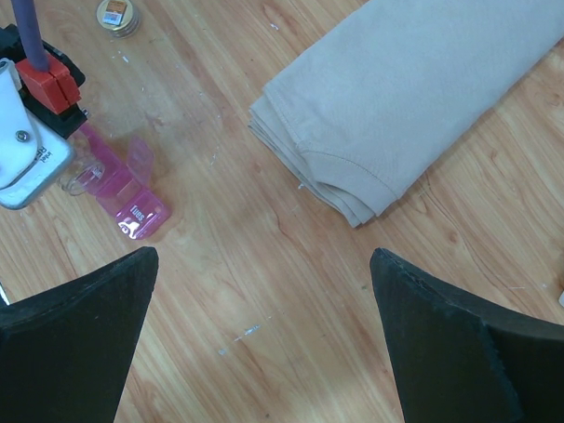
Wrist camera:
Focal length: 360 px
Seen from the camera, point (x=134, y=120) lies further off than point (x=392, y=196) by about 4.9 cm.
Seen from the camera, point (x=309, y=366) lies further off than point (x=20, y=419) by about 23.3 cm.
Point (x=417, y=54) is at a depth of 31.4 cm.
The depth of point (x=414, y=37) is 31.8 cm.
The camera depth at point (x=367, y=159) is 29.9 cm.
The vector from point (x=414, y=37) to point (x=20, y=419) has a length of 35.7 cm.
The distance separating point (x=417, y=54) and point (x=367, y=159) is roughly 10.7 cm.
